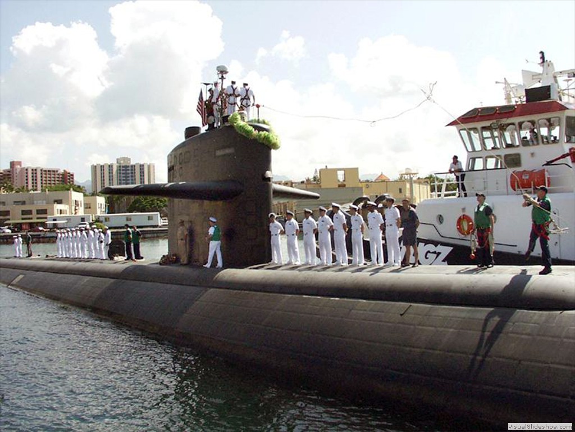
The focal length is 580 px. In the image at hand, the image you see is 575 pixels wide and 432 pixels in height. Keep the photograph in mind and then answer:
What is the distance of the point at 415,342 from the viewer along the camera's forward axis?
22.1 ft

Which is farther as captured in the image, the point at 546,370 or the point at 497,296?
the point at 497,296

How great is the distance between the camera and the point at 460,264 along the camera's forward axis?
14.0m

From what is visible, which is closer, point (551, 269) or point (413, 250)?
point (551, 269)

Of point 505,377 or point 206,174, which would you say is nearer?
point 505,377

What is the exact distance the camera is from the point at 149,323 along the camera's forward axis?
11.9m

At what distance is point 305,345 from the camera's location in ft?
26.2

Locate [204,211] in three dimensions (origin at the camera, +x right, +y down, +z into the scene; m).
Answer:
(-1.80, -0.09, 12.44)

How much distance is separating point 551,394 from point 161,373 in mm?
6072

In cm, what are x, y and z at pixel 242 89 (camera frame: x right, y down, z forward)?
(-97, -271, 1234)

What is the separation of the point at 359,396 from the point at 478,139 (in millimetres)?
9822

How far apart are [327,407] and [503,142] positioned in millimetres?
9803

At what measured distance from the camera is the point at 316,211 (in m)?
43.1

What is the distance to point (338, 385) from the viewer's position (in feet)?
24.1

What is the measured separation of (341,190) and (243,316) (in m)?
42.7

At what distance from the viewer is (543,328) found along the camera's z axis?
591 centimetres

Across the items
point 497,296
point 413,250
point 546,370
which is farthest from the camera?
point 413,250

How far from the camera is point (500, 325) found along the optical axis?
6.23m

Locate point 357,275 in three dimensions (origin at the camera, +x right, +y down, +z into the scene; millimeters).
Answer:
(1053, 893, 8602)

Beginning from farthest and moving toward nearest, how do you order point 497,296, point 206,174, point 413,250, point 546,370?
point 206,174 → point 413,250 → point 497,296 → point 546,370

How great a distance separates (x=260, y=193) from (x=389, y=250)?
289cm

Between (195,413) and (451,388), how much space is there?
3.33 metres

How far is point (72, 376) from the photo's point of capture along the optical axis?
30.9 ft
